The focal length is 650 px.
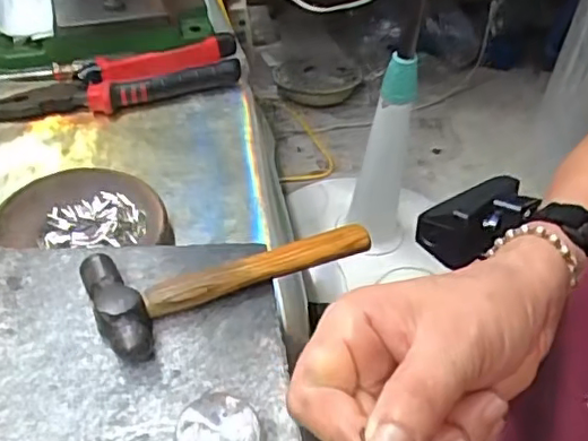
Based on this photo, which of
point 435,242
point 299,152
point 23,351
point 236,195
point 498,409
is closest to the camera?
point 498,409

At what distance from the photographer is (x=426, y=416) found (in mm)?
216

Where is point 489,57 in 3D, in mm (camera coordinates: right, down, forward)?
(506, -425, 1710)

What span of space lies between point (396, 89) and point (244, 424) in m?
0.728

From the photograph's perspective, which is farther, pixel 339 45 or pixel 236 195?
pixel 339 45

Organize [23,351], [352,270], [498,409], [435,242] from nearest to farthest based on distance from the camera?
[498,409], [23,351], [435,242], [352,270]

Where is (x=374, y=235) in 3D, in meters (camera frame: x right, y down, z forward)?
(0.136, 0.026, 1.107)

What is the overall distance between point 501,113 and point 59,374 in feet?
4.503

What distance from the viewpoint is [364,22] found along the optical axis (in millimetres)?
1654

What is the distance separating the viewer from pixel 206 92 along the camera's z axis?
565 mm

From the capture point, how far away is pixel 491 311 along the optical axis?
24.6 centimetres

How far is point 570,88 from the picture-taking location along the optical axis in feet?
3.960

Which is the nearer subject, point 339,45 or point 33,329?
point 33,329

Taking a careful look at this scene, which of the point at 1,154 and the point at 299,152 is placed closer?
the point at 1,154

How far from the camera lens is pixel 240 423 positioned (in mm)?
266

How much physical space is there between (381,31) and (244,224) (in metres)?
1.385

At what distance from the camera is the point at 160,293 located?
1.040 feet

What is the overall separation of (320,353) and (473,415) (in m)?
0.061

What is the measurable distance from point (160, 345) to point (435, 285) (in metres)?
0.137

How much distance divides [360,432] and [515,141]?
124.9 centimetres

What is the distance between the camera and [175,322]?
12.76 inches

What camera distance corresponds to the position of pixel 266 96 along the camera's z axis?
59.62 inches

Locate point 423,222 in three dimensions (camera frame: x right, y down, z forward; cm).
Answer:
(6.8, 0.1, 34.5)
